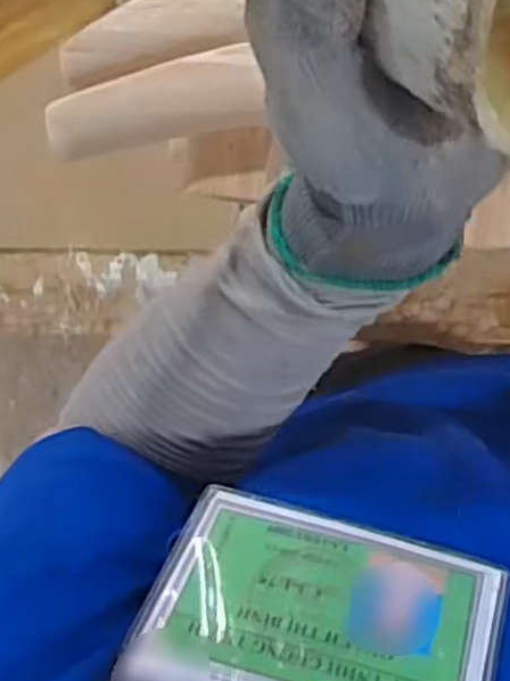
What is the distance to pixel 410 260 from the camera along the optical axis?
0.247m

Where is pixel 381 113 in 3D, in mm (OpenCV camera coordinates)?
(28, -50, 185)

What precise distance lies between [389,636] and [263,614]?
37mm

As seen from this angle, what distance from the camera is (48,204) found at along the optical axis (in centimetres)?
62.3

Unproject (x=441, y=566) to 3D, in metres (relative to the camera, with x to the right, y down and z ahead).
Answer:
(0.057, 0.069, 0.259)

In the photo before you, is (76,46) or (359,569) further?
(76,46)

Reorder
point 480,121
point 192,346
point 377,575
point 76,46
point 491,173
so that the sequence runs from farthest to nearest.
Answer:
point 76,46 > point 192,346 > point 377,575 > point 491,173 > point 480,121

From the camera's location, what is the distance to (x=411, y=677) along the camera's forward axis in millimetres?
234

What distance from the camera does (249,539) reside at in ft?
0.884

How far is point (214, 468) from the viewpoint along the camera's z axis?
341mm

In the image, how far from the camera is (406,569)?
10.17 inches

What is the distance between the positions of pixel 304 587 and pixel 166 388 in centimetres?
9.8

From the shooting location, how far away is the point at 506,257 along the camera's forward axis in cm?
55.5

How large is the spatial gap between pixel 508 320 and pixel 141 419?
31.8 cm

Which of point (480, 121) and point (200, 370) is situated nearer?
point (480, 121)

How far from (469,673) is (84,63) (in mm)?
289

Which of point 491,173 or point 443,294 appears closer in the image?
point 491,173

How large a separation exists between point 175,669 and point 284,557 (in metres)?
0.047

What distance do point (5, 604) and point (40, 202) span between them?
409mm

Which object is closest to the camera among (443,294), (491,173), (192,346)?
(491,173)

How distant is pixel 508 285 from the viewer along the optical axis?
0.558 meters

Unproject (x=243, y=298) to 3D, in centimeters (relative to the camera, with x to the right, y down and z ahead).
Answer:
(-0.4, -1.4, 28.0)

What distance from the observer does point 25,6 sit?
207 mm
